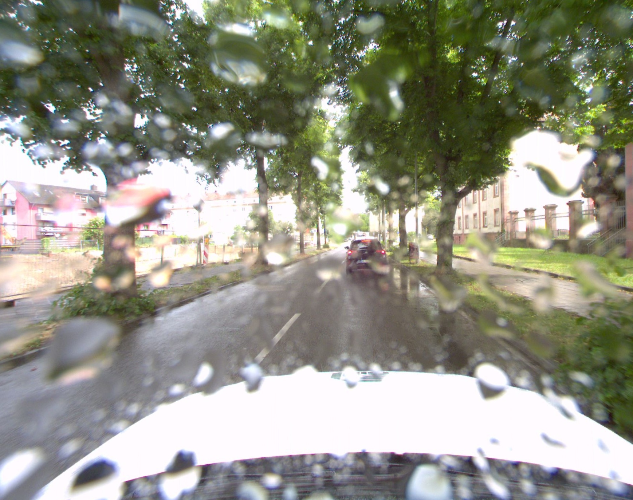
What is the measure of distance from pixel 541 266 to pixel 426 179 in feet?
36.1

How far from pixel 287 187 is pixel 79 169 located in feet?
77.0

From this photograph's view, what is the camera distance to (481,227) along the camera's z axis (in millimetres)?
42810

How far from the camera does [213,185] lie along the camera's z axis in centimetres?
2137

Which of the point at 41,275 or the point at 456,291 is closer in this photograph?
the point at 456,291

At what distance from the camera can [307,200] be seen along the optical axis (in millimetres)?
43415

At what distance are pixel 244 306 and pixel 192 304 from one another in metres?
2.53

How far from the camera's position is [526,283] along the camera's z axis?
406 inches

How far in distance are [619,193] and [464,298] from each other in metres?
19.8

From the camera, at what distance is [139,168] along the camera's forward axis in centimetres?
872

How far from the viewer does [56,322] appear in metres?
7.54

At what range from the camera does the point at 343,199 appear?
4499cm

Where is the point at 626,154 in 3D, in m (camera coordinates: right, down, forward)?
(17.73, -5.37, 18.10)

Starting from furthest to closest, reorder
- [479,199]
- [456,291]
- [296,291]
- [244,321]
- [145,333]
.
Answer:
[479,199], [296,291], [456,291], [145,333], [244,321]

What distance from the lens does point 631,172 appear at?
17.9 metres

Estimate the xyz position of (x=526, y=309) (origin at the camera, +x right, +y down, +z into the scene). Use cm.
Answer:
(411, 115, 650)

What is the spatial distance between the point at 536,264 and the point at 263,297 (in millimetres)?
11971

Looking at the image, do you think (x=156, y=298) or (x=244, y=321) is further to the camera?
(x=156, y=298)

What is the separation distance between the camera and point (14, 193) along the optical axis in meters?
73.1

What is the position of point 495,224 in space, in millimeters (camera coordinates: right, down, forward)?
(20623, -2843, 38234)

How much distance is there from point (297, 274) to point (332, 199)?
31578 millimetres

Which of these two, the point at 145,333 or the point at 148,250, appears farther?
the point at 148,250

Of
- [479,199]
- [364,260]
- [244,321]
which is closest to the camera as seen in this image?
[244,321]
